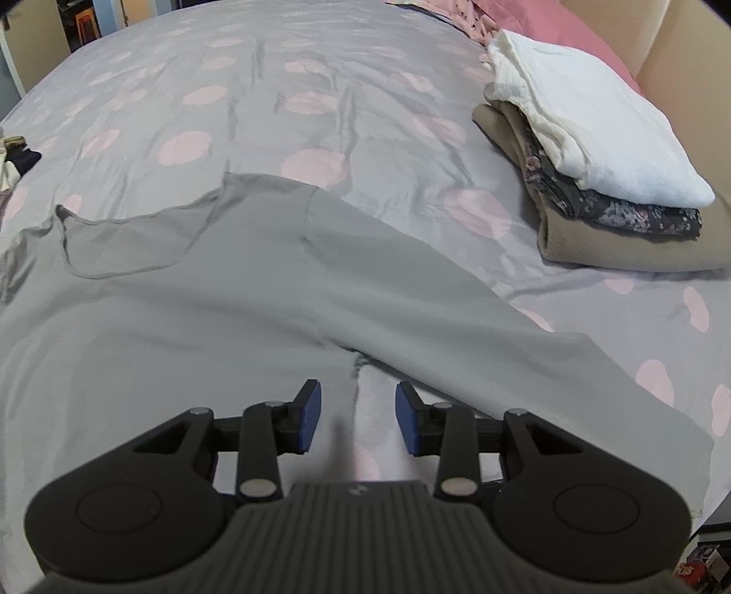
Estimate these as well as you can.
Query: How far away does the bed near (273, 92) sit from the point where this was shot? [centimetres]
(Use 'null' if it's out of view.)
Result: 42.0 cm
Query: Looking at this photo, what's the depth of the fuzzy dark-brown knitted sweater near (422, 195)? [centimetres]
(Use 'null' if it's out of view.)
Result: null
Query: From the viewpoint of this shot, is the spot at (102, 269) under 20 cm away?
Result: nope
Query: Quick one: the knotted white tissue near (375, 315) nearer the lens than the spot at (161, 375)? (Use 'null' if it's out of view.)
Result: null
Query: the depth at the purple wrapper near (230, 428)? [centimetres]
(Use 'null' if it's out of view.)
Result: null
